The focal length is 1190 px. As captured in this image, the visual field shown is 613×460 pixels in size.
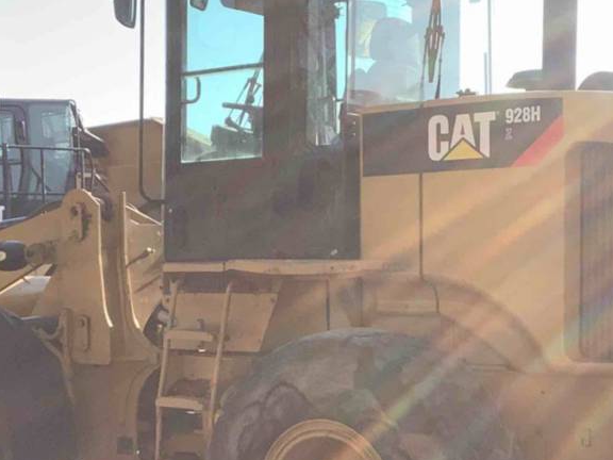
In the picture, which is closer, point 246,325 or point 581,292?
point 581,292

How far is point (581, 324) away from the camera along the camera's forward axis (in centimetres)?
464

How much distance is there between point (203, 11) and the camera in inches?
231

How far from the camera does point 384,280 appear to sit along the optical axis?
5.19m

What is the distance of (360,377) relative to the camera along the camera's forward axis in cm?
469

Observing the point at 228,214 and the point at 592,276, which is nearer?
the point at 592,276

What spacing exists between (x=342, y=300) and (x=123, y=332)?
1469mm

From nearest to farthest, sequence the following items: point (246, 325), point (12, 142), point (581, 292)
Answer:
point (581, 292), point (246, 325), point (12, 142)

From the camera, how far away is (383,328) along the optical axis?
526 cm

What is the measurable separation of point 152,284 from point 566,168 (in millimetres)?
2581

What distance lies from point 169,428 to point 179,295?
66 cm

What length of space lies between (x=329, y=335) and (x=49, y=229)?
2.28 metres

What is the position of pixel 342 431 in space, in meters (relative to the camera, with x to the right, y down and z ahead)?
(0.14, 0.80, 4.70)

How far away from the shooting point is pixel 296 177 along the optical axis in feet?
17.6

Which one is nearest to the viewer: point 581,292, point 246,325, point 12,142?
point 581,292

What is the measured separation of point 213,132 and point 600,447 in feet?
7.70

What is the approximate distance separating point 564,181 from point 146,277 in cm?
260

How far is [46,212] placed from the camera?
6613 millimetres

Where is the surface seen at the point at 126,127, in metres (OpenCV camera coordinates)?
(-1.51, -0.85, 10.13)

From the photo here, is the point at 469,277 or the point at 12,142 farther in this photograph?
the point at 12,142

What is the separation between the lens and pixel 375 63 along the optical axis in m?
5.47

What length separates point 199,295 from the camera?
19.1 feet

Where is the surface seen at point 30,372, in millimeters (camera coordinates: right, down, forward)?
(-1432, 736, 6136)
